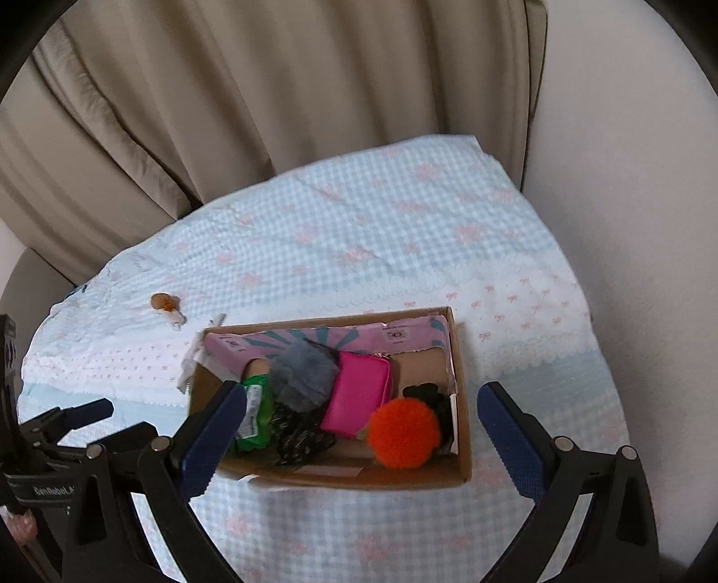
What displacement of the orange ball at (402, 436), in camera-frame left/right, up/down and forward/back, would make it coincide with the grey cloth at (303, 375)?
A: 9.6 cm right, 4.3 cm up and 5.3 cm forward
B: 9.6 cm left, 4.3 cm up and 5.3 cm forward
C: 9.6 cm right, 4.3 cm down and 5.3 cm forward
D: 9.6 cm left, 4.3 cm down and 5.3 cm forward
-> B
The gripper's maximum opening is 3 cm. Is the grey cloth at (303, 375) too wide to go between the fingers?
A: No
B: Yes
-> B
